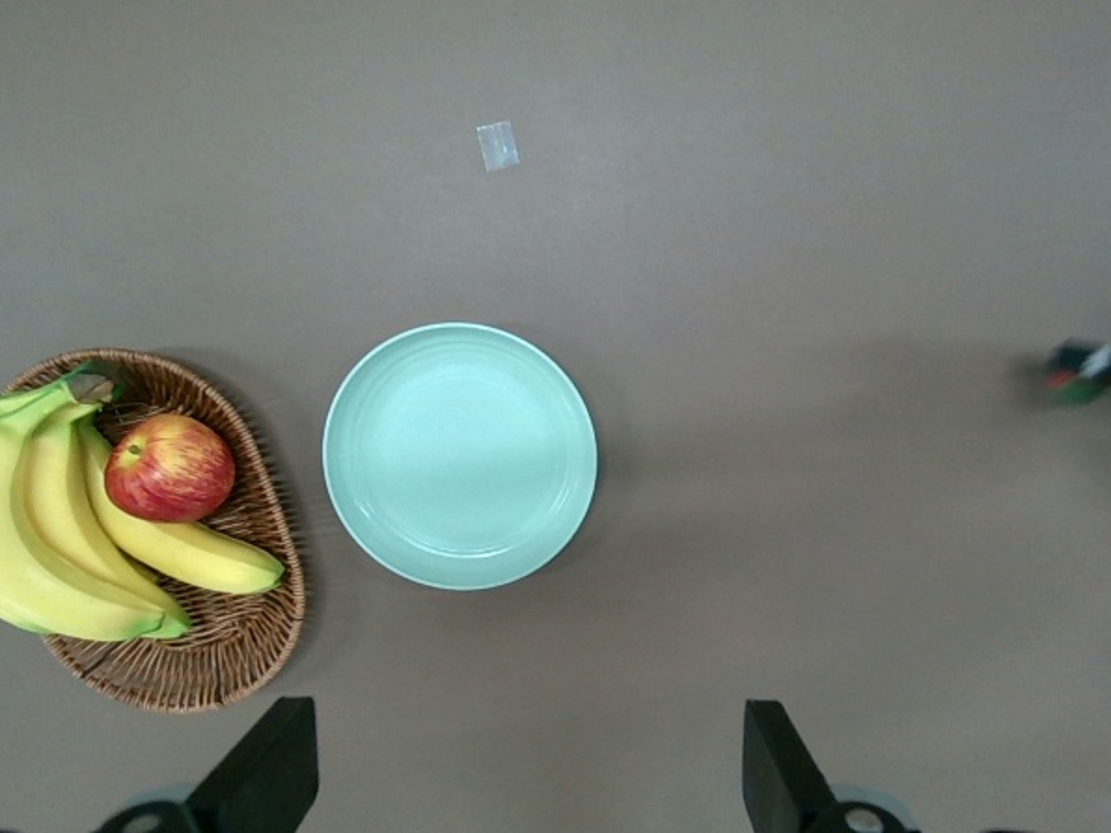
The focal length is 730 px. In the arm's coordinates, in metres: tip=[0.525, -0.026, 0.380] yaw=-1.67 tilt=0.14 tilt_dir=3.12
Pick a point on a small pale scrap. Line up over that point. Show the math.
Small pale scrap: pixel (500, 153)
Spot straight below the gripper: (557, 411)
Offset right in the picture ≈ -0.034 m
Offset up in the picture ≈ 0.182 m
Picture right, in the arm's axes = (cos(yaw), sin(yaw)) = (cos(-1.67), sin(-1.67)) = (-0.099, -0.995)
Picture up, in the arm's axes = (-sin(yaw), cos(yaw)) = (0.995, -0.099)
Move = offset right × picture right + offset up × picture up = -0.034 × (-0.099, -0.995) + 0.182 × (0.995, -0.099) = (0.184, 0.016) m
Target = tip + move = (0.525, -0.026) + (0.184, 0.016) = (0.709, -0.010) m
Distance to move = √(0.184² + 0.016²) = 0.185 m
Lined up to begin with (within 0.02 m)? 0.185 ≥ 0.02, so no
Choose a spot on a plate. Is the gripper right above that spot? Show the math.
Plate: pixel (457, 435)
Spot straight below the gripper: (557, 411)
Offset right in the picture ≈ -0.075 m
Offset up in the picture ≈ -0.016 m
Picture right, in the arm's axes = (cos(yaw), sin(yaw)) = (cos(-1.67), sin(-1.67)) = (-0.099, -0.995)
Picture up, in the arm's axes = (-sin(yaw), cos(yaw)) = (0.995, -0.099)
Move = offset right × picture right + offset up × picture up = -0.075 × (-0.099, -0.995) + (-0.016) × (0.995, -0.099) = (-0.008, 0.076) m
Target = tip + move = (0.525, -0.026) + (-0.008, 0.076) = (0.517, 0.050) m
Distance to move = √((-0.008)² + 0.076²) = 0.076 m
Lined up (within 0.02 m)? 0.076 ≥ 0.02, so no
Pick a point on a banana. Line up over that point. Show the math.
Banana: pixel (202, 556)
Spot straight below the gripper: (557, 411)
Offset right in the picture ≈ -0.254 m
Offset up in the picture ≈ -0.091 m
Picture right, in the arm's axes = (cos(yaw), sin(yaw)) = (cos(-1.67), sin(-1.67)) = (-0.099, -0.995)
Picture up, in the arm's axes = (-sin(yaw), cos(yaw)) = (0.995, -0.099)
Move = offset right × picture right + offset up × picture up = -0.254 × (-0.099, -0.995) + (-0.091) × (0.995, -0.099) = (-0.065, 0.262) m
Target = tip + move = (0.525, -0.026) + (-0.065, 0.262) = (0.460, 0.236) m
Distance to move = √((-0.065)² + 0.262²) = 0.270 m
Lined up to begin with (within 0.02 m)? 0.270 ≥ 0.02, so no
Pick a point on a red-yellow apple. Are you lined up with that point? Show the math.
Red-yellow apple: pixel (172, 470)
Spot straight below the gripper: (557, 411)
Offset right in the picture ≈ -0.251 m
Offset up in the picture ≈ -0.021 m
Picture right, in the arm's axes = (cos(yaw), sin(yaw)) = (cos(-1.67), sin(-1.67)) = (-0.099, -0.995)
Picture up, in the arm's axes = (-sin(yaw), cos(yaw)) = (0.995, -0.099)
Move = offset right × picture right + offset up × picture up = -0.251 × (-0.099, -0.995) + (-0.021) × (0.995, -0.099) = (0.004, 0.252) m
Target = tip + move = (0.525, -0.026) + (0.004, 0.252) = (0.529, 0.226) m
Distance to move = √(0.004² + 0.252²) = 0.252 m
Lined up (within 0.02 m)? 0.252 ≥ 0.02, so no
